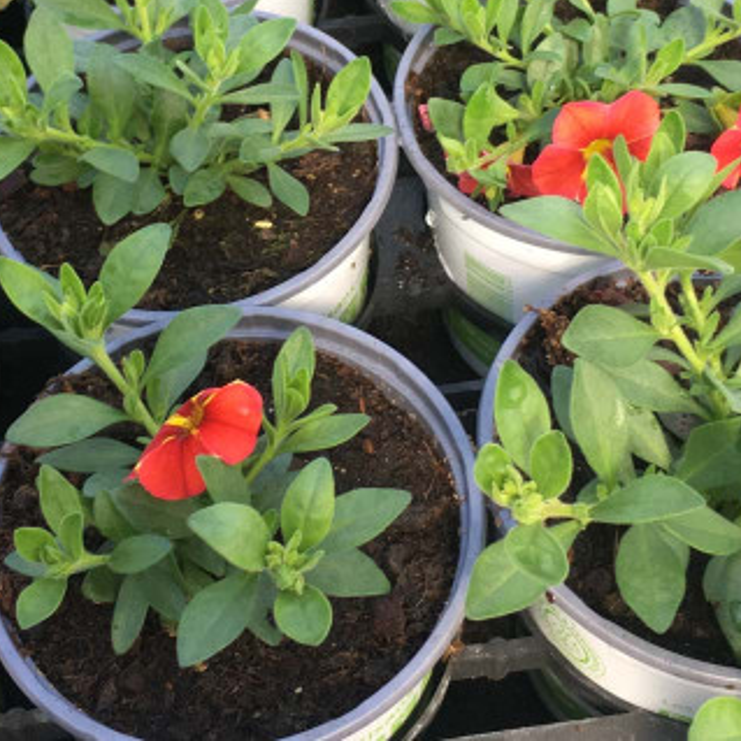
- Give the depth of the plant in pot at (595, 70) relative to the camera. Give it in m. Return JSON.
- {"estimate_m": 0.474}
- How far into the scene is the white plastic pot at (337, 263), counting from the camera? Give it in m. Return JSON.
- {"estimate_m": 0.469}
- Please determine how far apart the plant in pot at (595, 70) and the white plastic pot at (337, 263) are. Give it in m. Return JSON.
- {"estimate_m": 0.080}
